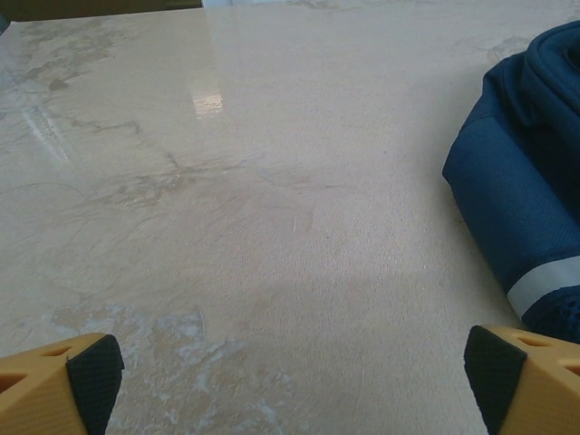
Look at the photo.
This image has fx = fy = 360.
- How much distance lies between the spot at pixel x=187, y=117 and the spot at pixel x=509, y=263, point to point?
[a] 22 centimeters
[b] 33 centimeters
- [a] 22 centimeters
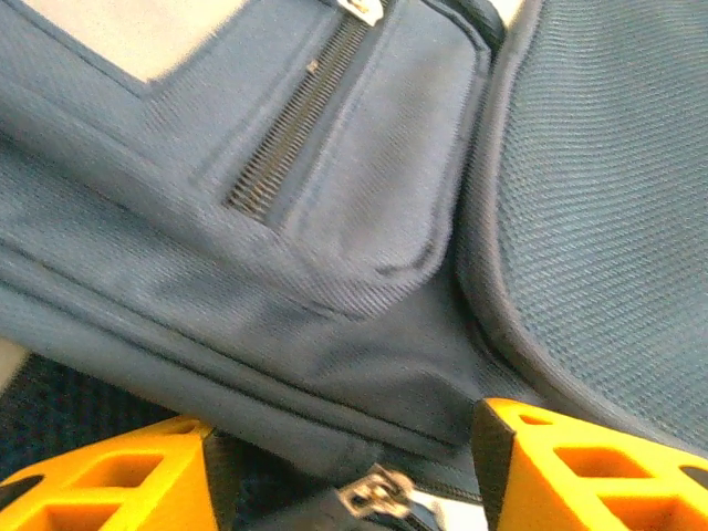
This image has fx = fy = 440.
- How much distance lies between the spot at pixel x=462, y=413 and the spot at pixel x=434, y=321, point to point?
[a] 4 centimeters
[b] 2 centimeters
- [b] 2 centimeters
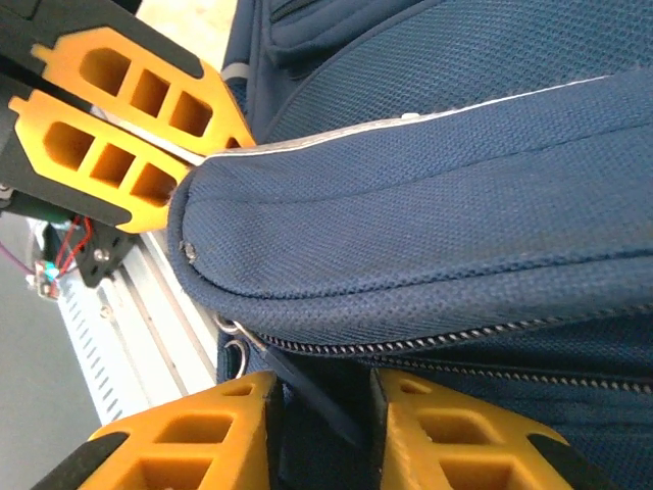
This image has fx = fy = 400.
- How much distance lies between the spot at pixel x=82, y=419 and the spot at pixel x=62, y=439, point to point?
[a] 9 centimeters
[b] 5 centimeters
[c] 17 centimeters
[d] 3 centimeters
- [d] 3 centimeters
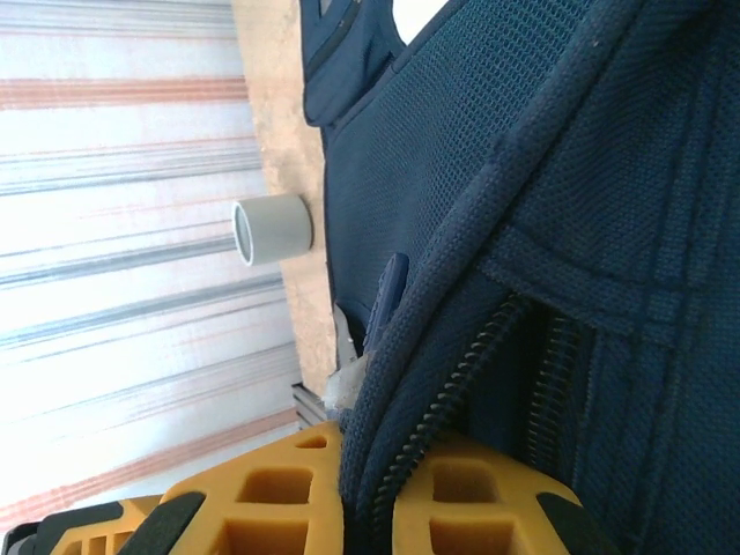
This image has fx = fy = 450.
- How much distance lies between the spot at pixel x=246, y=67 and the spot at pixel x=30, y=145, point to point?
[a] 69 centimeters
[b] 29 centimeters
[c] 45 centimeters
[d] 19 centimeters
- [b] 29 centimeters
